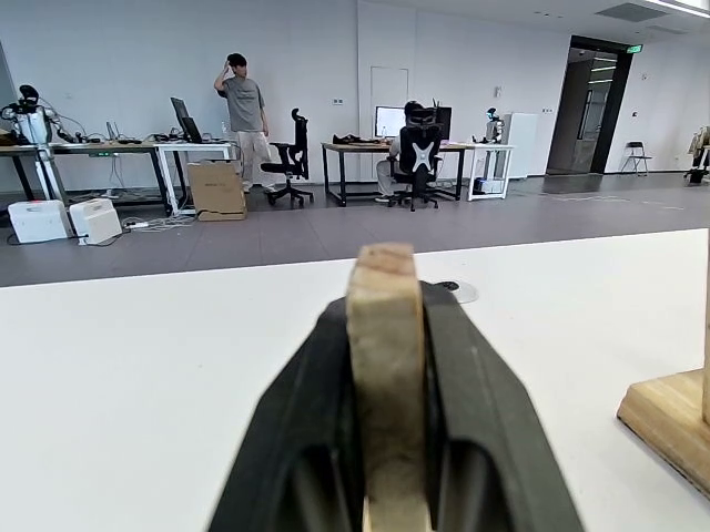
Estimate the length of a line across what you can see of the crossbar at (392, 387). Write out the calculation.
Actual size ≈ 1.2 cm
Opposite edges: (357, 390), (423, 386)
Size in pixels = √((423 − 357)² + (390 − 386)²) = 66 px
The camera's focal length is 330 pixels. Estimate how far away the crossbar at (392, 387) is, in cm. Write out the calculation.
Depth = focal length × actual size ÷ size in pixels = 330 × 1.2 ÷ 66 = 6.0 cm
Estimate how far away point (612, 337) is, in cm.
29.7
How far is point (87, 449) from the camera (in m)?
0.190
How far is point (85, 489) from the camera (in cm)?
17.0
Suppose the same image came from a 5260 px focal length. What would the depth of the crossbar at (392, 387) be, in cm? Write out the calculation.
Depth = focal length × actual size ÷ size in pixels = 5260 × 1.2 ÷ 66 = 95.6 cm
